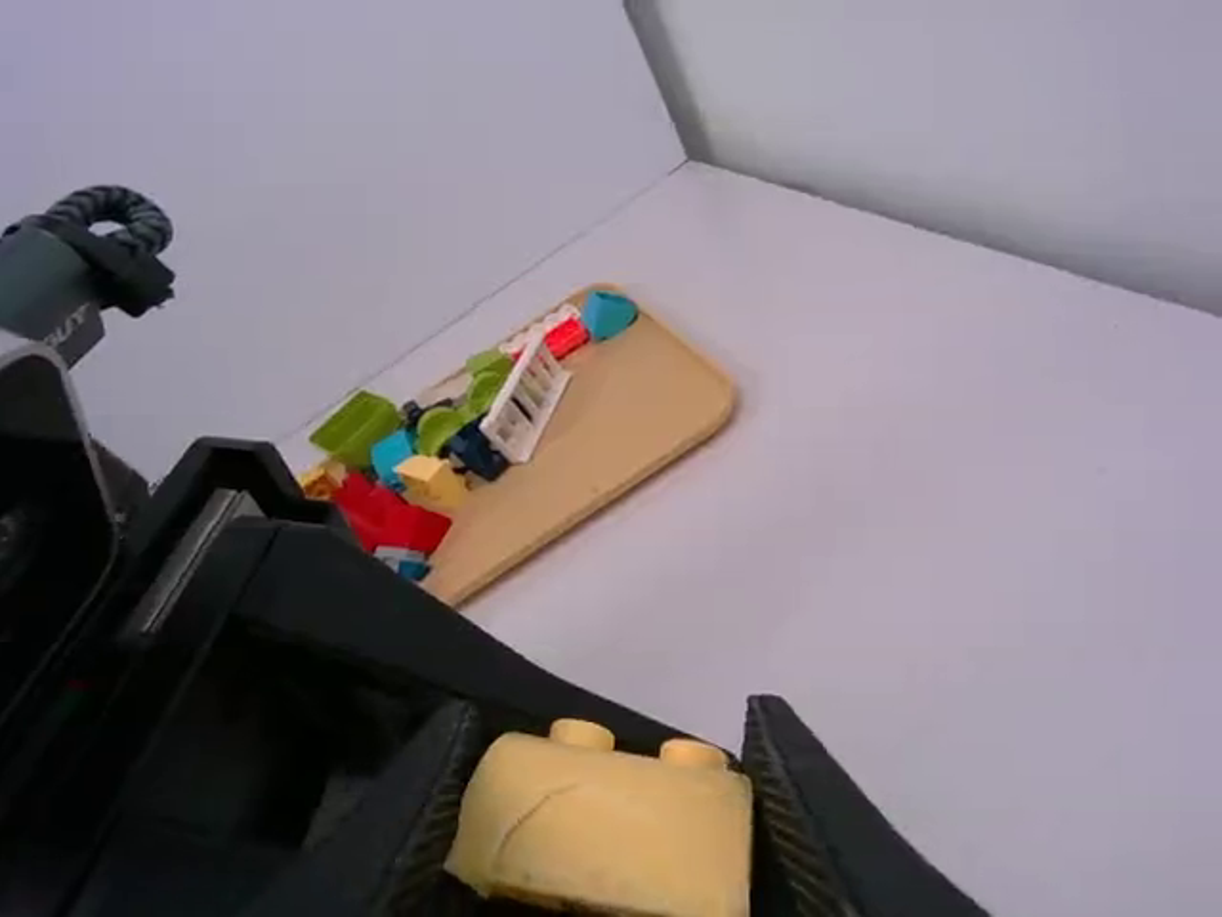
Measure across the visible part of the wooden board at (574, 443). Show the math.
Real span ≈ 21.1 cm
Edges: (453, 525), (704, 356)
Apparent span = √((704 − 453)² + (525 − 356)²) = 303 px
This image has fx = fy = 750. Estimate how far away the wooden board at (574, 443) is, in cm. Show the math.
Distance from the camera = focal length × real span / apparent span = 750 × 21.1 / 303 = 52.2 cm
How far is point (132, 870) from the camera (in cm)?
8.9
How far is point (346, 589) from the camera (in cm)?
11.6
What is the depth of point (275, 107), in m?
0.632
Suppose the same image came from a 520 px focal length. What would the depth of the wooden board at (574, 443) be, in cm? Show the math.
Distance from the camera = focal length × real span / apparent span = 520 × 21.1 / 303 = 36.2 cm
